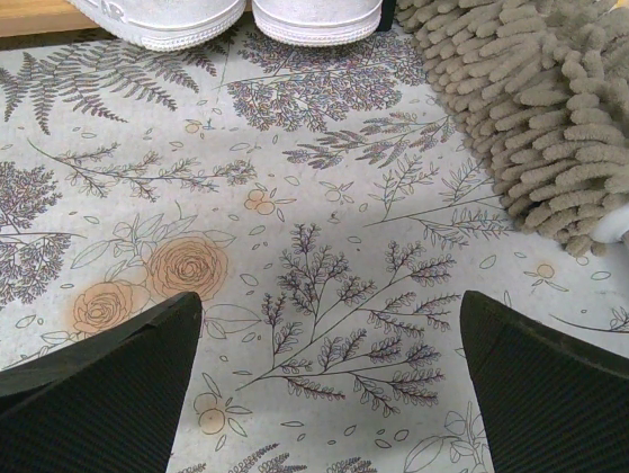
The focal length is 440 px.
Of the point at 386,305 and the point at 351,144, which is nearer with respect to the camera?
the point at 386,305

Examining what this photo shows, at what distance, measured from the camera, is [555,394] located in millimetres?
84

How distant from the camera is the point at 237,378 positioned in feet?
0.59

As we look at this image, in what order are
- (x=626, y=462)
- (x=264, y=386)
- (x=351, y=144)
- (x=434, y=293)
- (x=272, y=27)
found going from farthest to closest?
1. (x=351, y=144)
2. (x=272, y=27)
3. (x=434, y=293)
4. (x=264, y=386)
5. (x=626, y=462)

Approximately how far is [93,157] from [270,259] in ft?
0.38

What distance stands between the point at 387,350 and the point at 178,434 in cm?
9.0

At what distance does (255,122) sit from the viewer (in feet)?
0.82

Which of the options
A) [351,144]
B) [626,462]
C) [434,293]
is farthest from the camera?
[351,144]

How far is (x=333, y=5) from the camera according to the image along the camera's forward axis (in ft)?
0.69

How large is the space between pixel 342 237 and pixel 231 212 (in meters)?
0.06

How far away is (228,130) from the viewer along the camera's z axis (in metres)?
0.25

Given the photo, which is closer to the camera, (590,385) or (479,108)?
(590,385)

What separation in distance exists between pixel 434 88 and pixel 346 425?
19.8 cm

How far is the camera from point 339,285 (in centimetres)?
20.1

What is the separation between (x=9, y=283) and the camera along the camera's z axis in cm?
20.0

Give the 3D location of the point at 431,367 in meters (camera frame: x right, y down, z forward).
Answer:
(0.050, 0.056, 0.182)

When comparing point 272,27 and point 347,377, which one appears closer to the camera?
point 347,377

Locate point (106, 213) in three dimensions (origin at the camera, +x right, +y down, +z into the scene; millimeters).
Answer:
(-103, -11, 219)

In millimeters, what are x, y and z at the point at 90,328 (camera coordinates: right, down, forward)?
(-96, 40, 190)

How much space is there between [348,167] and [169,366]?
148 mm

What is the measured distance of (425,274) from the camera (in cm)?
20.4

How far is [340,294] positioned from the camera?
0.20 metres

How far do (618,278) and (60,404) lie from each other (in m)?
0.23
